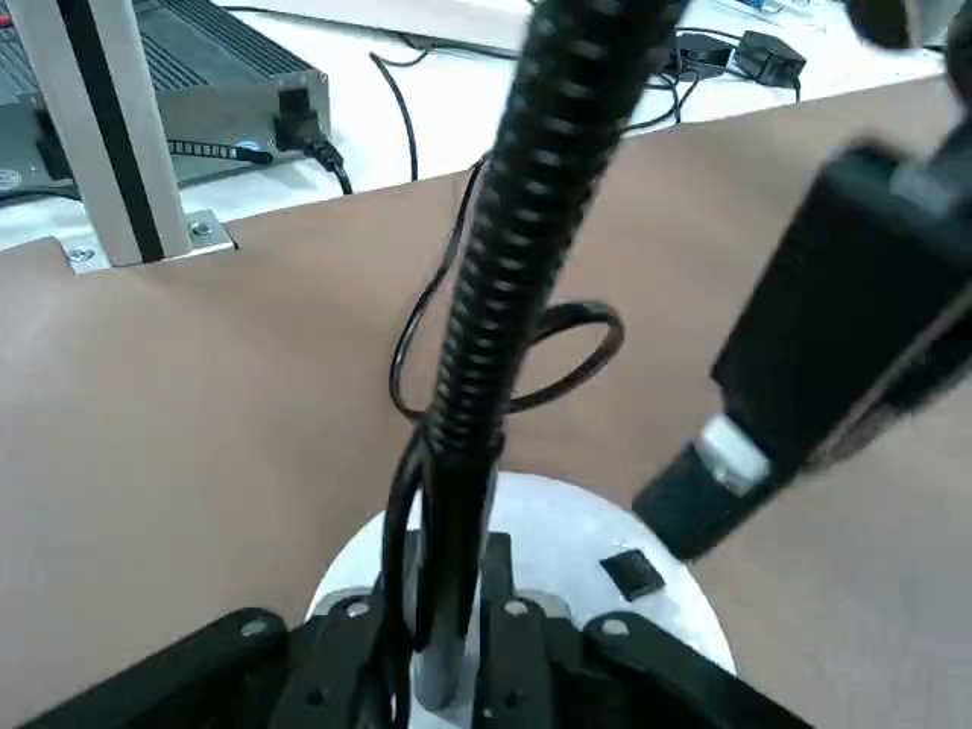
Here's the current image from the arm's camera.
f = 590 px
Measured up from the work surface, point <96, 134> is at 2.8 in.
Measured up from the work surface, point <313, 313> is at 0.0 in.
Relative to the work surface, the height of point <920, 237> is 6.4 in.
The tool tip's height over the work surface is 2.2 in.
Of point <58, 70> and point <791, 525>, point <58, 70> is higher.
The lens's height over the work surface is 7.9 in.
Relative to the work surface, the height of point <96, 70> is 3.9 in.
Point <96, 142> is 2.7 in above the work surface.
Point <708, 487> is 3.7 in above the work surface.
